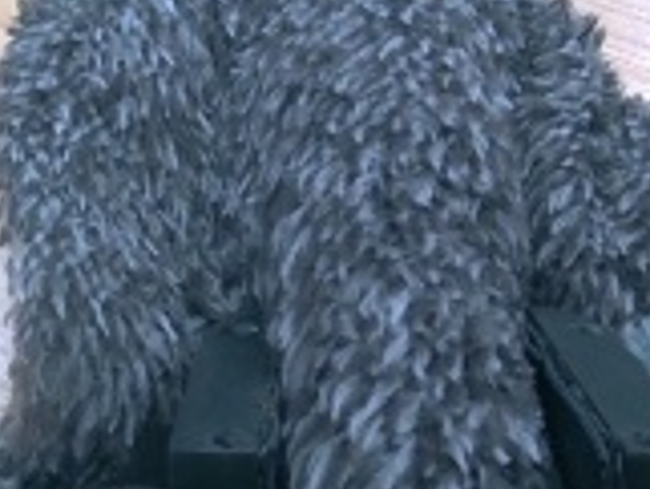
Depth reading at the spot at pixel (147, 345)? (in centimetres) 8.7
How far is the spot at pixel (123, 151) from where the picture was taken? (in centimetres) 9.7
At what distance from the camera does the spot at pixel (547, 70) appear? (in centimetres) 10.9
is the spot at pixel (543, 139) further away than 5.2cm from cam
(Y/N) Y.
